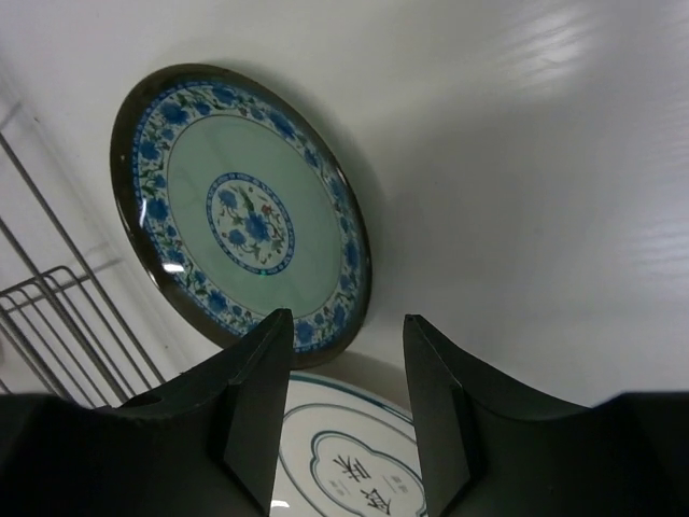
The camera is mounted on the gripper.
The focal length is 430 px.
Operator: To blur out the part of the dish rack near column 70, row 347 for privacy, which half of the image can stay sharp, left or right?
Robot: Right
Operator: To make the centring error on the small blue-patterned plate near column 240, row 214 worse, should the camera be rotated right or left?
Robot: Right
